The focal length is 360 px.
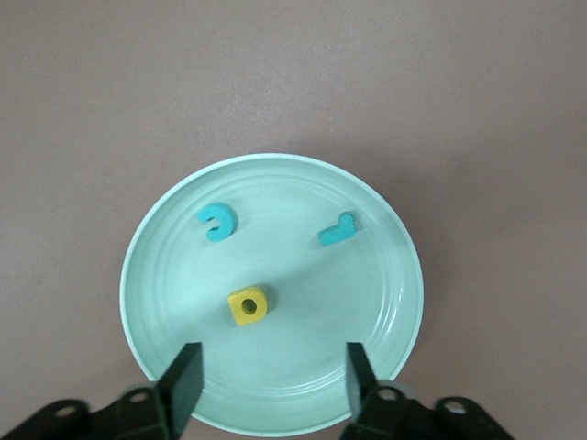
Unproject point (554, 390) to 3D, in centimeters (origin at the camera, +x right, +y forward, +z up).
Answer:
(20.5, 28.0, -13.3)

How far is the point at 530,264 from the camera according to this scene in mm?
260

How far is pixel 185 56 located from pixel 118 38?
0.043 m

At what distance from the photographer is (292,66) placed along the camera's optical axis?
0.230m

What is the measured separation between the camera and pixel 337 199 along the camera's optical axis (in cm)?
23.6

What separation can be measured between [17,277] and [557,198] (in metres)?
0.388

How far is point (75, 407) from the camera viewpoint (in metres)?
0.105

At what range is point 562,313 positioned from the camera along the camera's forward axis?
268 millimetres

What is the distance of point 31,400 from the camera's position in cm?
26.6

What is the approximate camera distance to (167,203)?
0.737 feet

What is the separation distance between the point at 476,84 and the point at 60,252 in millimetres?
308

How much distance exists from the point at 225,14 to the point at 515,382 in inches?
13.46

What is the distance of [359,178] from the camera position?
9.66 inches

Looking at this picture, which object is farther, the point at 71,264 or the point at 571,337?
the point at 571,337

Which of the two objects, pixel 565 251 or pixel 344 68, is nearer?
pixel 344 68

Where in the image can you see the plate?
(276, 183)

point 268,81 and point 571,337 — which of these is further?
point 571,337

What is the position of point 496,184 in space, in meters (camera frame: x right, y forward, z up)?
(0.141, 0.249, 0.028)
